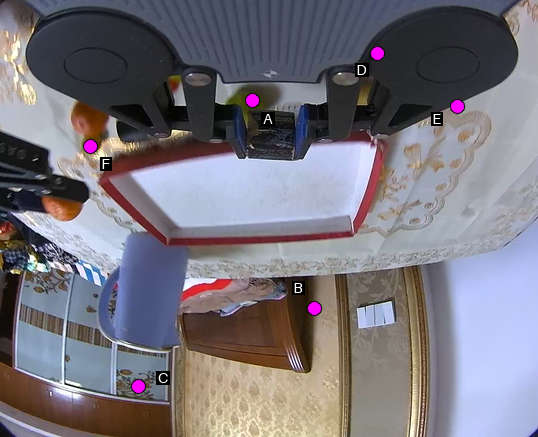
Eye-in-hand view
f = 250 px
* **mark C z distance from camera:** 261.3 centimetres
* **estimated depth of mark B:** 124.2 centimetres
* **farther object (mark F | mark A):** mark F
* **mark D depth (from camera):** 4.7 centimetres
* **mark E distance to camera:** 19.2 centimetres
